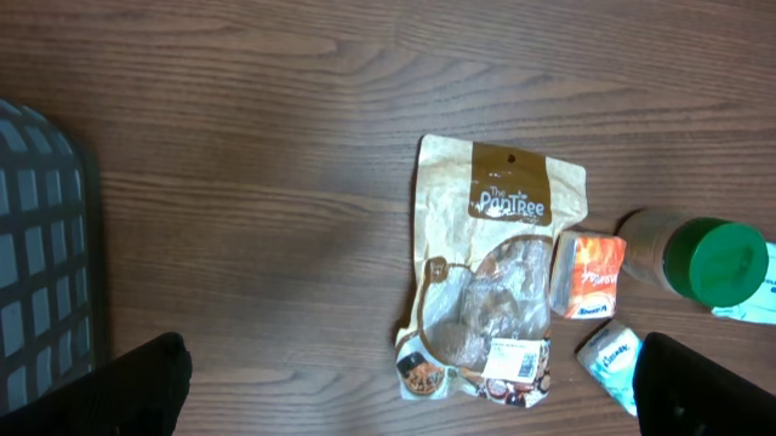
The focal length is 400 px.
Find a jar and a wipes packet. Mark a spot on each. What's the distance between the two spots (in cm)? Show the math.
Jar: pixel (694, 254), depth ≈ 28.6 cm
Wipes packet: pixel (608, 356), depth ≈ 35.6 cm
Offset across the image ≈ 10.2 cm
Depth offset = 35.6 - 28.6 = 7.0 cm
Distance = √(offset across the image² + depth offset²) = √(10.2² + 7.0²) = 12.4 cm
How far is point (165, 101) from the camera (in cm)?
30.6
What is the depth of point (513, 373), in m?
0.34
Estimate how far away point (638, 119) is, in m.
0.35
